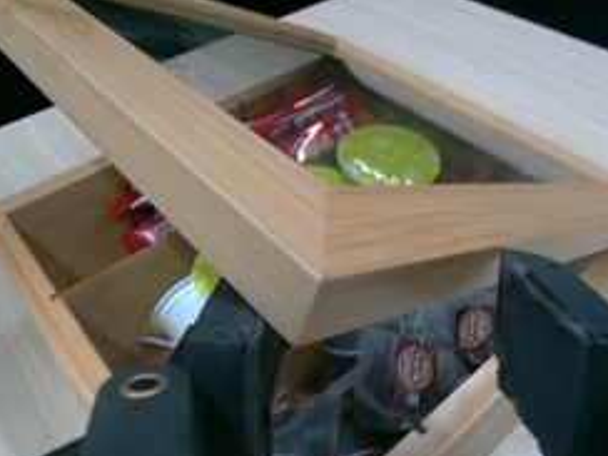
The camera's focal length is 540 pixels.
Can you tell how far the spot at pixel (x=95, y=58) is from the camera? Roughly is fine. I'd say 13 centimetres.
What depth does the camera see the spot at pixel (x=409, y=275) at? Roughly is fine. Roughly 9 centimetres.
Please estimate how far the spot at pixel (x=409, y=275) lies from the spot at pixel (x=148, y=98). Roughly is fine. Around 7 centimetres.
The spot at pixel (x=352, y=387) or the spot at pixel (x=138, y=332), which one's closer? Looks like the spot at pixel (x=352, y=387).
